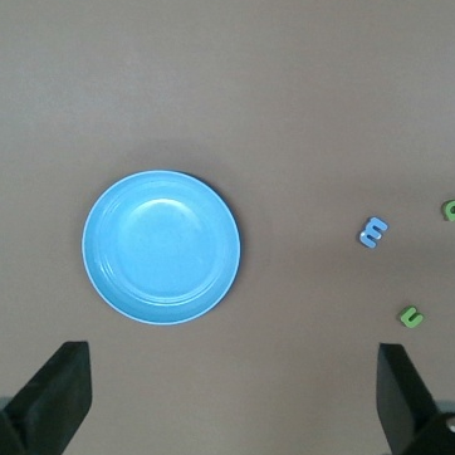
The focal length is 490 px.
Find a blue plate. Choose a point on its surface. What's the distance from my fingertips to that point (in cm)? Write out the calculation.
Where the fingertips would meet: at (233, 371), depth ≈ 16.4 cm
Blue plate: at (161, 241), depth ≈ 63.1 cm
Ahead = object depth − fingertip depth = 63.1 − 16.4 = 46.7 cm
Right of the fingertips ≈ -12.3 cm
Down from the fingertips ≈ 0.8 cm
Straight-line distance = √(ahead² + right² + down²) = √(46.7² + (-12.3)² + 0.8²) = 48.3 cm
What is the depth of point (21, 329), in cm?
64.9
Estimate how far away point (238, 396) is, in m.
0.661
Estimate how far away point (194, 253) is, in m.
0.633
